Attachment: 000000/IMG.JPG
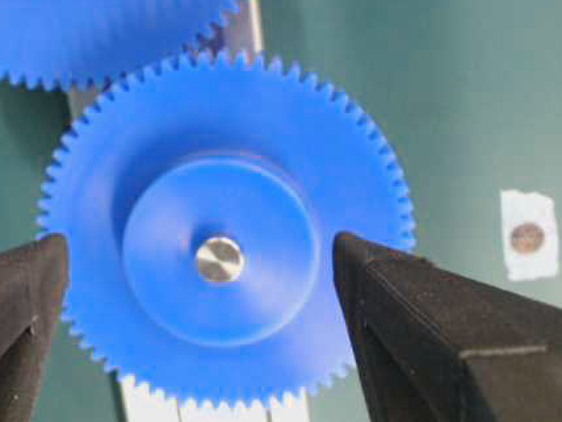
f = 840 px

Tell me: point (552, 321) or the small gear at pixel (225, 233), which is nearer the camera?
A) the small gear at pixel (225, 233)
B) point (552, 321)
B) point (552, 321)
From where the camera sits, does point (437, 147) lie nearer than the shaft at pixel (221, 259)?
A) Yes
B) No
B) No
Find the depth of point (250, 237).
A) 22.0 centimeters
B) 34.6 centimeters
A) 22.0 centimeters
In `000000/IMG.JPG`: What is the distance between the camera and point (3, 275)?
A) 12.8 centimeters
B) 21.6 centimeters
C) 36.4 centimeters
A) 12.8 centimeters
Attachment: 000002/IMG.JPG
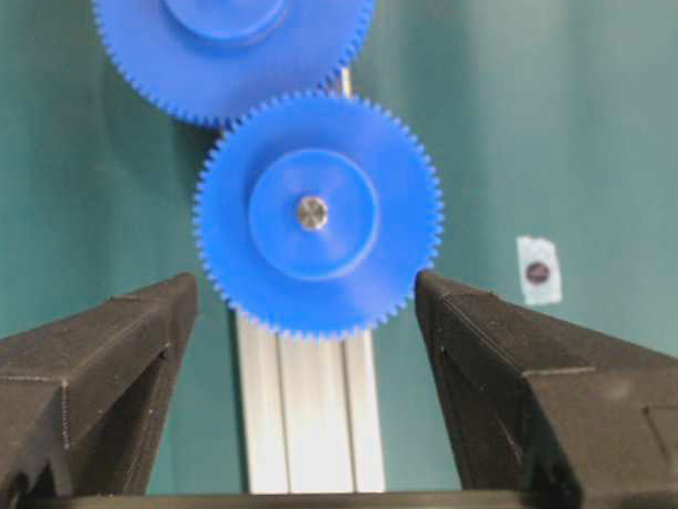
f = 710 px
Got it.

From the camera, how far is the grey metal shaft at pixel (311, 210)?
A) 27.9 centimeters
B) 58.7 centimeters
A) 27.9 centimeters
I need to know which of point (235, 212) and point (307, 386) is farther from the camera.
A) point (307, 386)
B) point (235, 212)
A) point (307, 386)
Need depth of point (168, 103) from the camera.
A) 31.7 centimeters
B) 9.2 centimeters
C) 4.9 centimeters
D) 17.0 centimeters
A) 31.7 centimeters
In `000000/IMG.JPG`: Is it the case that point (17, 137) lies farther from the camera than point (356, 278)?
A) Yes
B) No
A) Yes
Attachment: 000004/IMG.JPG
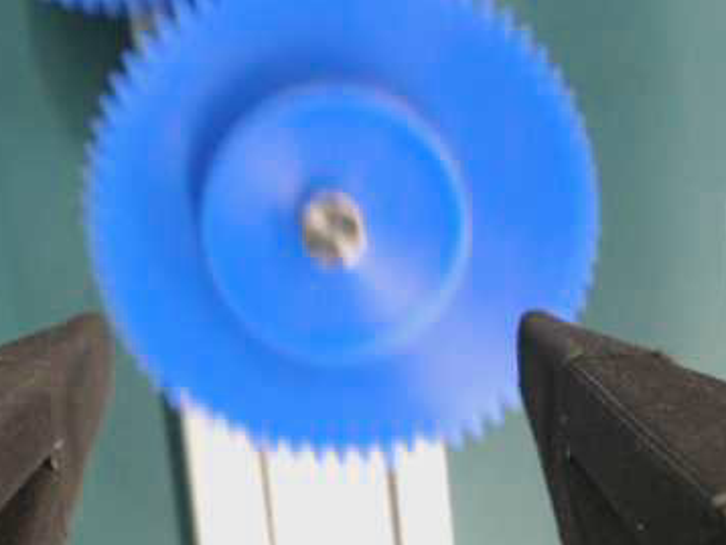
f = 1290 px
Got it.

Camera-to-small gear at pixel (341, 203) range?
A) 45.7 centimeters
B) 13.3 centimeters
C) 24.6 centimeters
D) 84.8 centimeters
C) 24.6 centimeters
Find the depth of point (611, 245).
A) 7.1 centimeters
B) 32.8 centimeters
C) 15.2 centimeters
B) 32.8 centimeters
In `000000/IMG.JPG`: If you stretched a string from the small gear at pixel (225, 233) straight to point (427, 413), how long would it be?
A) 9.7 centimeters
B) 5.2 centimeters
A) 9.7 centimeters
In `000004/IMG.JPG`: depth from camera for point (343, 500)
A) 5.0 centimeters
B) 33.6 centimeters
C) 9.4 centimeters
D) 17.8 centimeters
B) 33.6 centimeters
